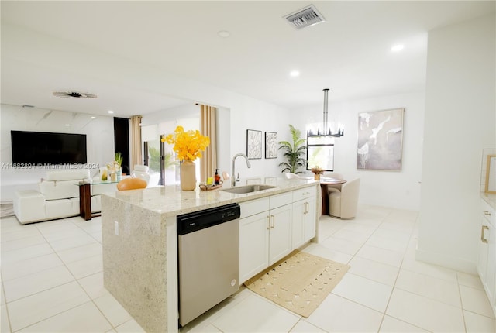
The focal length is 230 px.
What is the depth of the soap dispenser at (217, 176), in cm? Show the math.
Opposite edges: (216, 168), (217, 184)
True size ≈ 18.3 cm
Size in pixels = √((217 − 216)² + (184 − 168)²) = 16 px
Depth = focal length × true size ÷ size in pixels = 230 × 18.3 ÷ 16 = 263.1 cm
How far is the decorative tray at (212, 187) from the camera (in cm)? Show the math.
Opposite edges: (199, 186), (221, 186)
True size ≈ 23.2 cm
Size in pixels = 221 − 199 = 22 px
Depth = focal length × true size ÷ size in pixels = 230 × 23.2 ÷ 22 = 242.5 cm
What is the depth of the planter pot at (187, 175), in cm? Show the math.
Opposite edges: (187, 160), (188, 191)
True size ≈ 30.4 cm
Size in pixels = √((188 − 187)² + (191 − 160)²) = 31 px
Depth = focal length × true size ÷ size in pixels = 230 × 30.4 ÷ 31 = 225.5 cm
